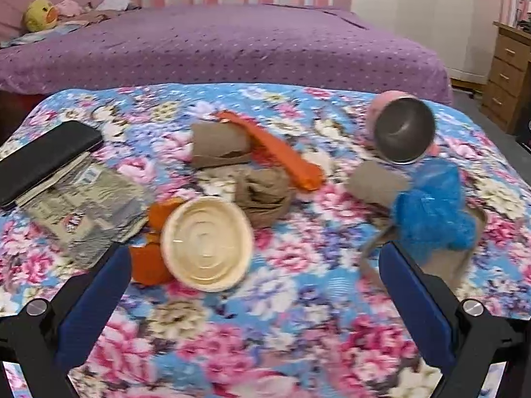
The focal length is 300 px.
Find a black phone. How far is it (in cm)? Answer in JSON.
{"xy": [43, 162], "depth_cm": 27.1}
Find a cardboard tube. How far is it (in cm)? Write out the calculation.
Pixel: (220, 145)
Endpoints: (191, 144), (251, 144)
Apparent size = 251 - 191 = 60 px
True size ~ 5.7 cm
Distance = focal length * true size / apparent size = 300 * 5.7 / 60 = 28.5 cm
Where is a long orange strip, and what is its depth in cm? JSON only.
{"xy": [278, 155], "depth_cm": 26.9}
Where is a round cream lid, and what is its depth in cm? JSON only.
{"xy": [207, 243], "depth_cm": 19.3}
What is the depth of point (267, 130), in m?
0.350
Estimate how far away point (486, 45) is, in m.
2.061
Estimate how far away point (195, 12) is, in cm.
165.2
